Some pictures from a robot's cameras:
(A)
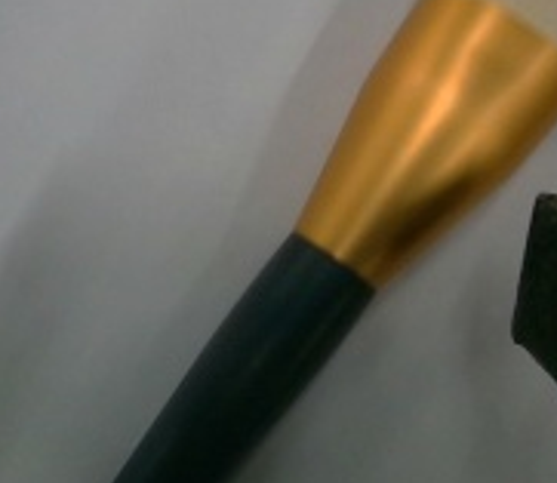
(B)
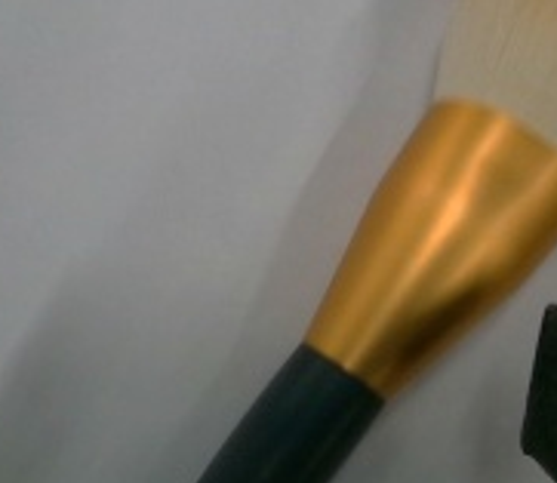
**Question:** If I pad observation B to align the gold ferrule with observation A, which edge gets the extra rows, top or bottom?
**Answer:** bottom

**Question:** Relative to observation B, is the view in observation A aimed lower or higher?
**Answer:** lower

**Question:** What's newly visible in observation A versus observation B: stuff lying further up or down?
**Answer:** down

